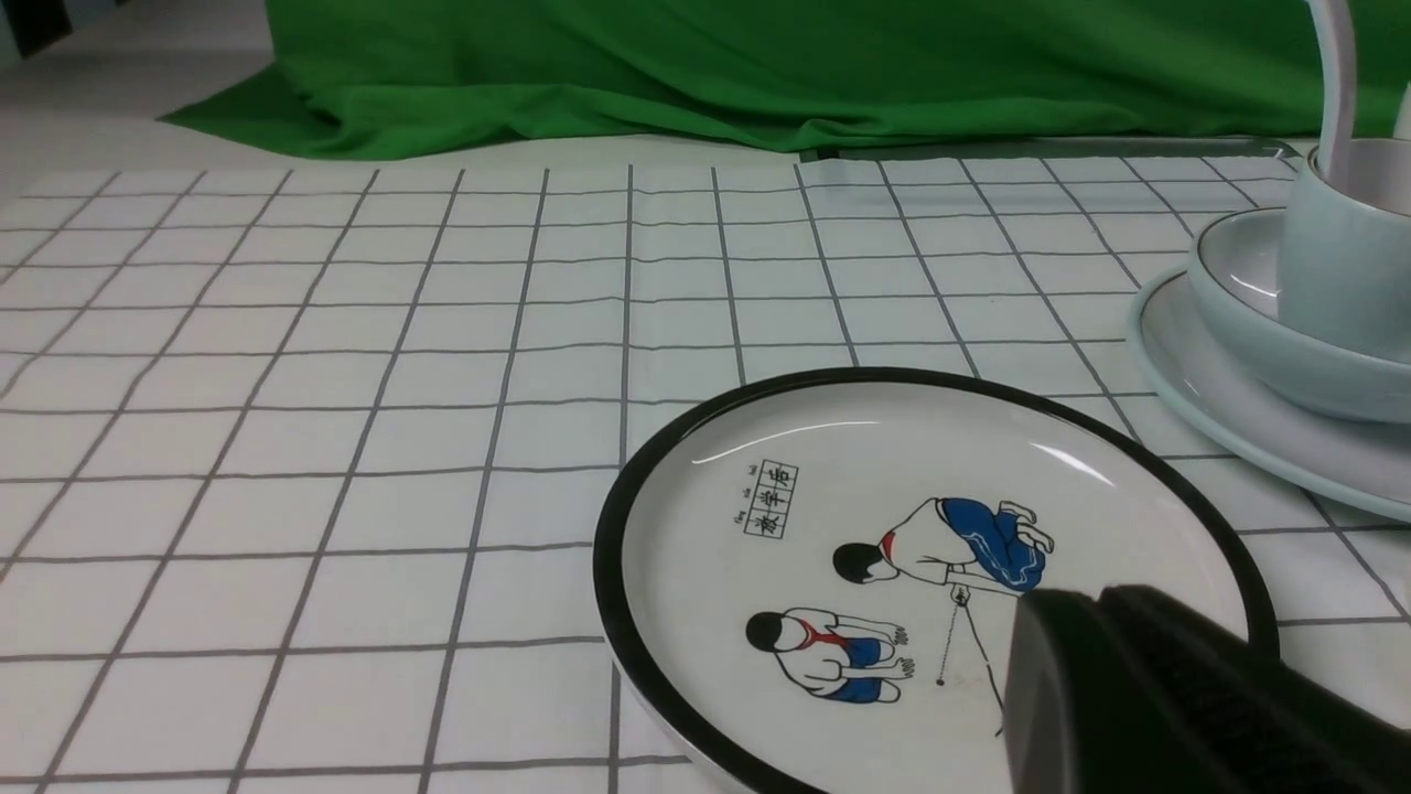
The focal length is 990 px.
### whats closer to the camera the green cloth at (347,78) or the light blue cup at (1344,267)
The light blue cup is nearer the lens.

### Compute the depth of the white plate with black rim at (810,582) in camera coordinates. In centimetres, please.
Around 30.0cm.

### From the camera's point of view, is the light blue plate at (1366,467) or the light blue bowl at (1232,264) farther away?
Probably the light blue bowl.

